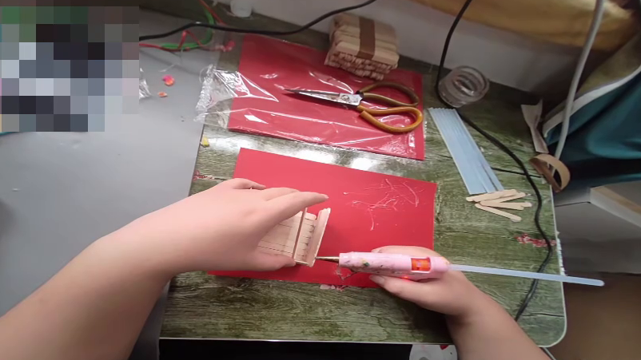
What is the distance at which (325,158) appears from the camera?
0.367m

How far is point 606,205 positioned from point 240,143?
0.782 metres

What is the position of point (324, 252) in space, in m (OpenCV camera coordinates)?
(0.005, 0.125, 0.314)

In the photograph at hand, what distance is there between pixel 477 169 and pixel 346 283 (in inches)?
12.73

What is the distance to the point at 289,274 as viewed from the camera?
0.280 metres

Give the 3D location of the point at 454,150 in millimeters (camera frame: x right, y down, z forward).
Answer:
(210, -57, 450)

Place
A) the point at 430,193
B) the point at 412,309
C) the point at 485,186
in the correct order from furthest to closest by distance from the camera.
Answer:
1. the point at 485,186
2. the point at 430,193
3. the point at 412,309

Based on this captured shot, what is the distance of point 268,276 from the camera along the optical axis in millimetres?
271

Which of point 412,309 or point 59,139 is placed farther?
point 412,309

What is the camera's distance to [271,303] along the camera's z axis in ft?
0.855

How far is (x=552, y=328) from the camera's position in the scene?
0.377 m

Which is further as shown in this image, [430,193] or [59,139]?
[430,193]

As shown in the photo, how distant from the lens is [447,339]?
12.26 inches

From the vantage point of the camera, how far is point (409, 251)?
28.3 centimetres

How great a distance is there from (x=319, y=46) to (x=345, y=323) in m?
0.532

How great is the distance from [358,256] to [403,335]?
180mm

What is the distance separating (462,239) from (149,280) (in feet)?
1.339

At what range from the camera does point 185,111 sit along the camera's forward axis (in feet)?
1.077

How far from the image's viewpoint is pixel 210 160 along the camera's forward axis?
31.2cm

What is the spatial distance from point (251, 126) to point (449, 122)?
0.323 meters

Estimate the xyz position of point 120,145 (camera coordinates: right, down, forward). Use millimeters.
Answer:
(-231, -52, 283)

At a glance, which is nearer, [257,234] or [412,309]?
[257,234]

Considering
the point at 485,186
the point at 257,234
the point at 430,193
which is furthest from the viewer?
the point at 485,186
